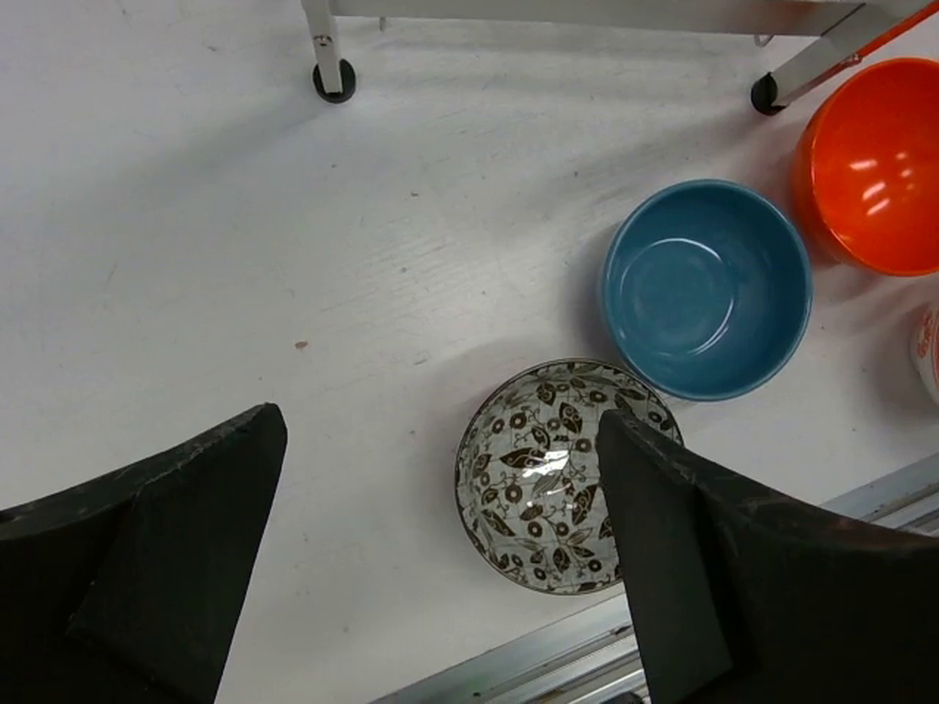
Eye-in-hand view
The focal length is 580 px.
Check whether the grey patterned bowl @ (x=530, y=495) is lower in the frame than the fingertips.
yes
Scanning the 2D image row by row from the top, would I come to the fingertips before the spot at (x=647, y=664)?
yes
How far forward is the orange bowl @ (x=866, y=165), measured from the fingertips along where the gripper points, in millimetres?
215
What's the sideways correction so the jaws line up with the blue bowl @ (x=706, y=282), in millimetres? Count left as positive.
-151
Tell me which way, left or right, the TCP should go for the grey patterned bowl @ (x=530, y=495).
right
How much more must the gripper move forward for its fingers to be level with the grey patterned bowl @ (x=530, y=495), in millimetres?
66
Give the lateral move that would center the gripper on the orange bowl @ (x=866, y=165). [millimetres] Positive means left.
-240
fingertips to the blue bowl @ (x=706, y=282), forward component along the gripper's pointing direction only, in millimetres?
170
